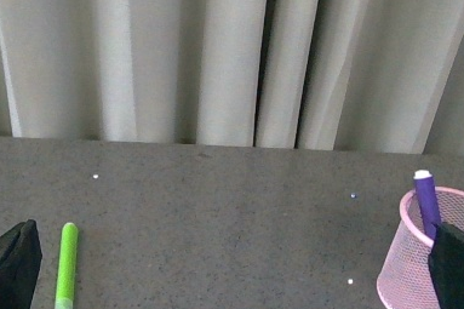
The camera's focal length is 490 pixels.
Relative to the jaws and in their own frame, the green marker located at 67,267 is 12cm to the left, 26cm down and 25cm forward.
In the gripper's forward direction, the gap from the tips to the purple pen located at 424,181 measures 26cm.
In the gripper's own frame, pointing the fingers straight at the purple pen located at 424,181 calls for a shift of 19cm to the right and 16cm down.
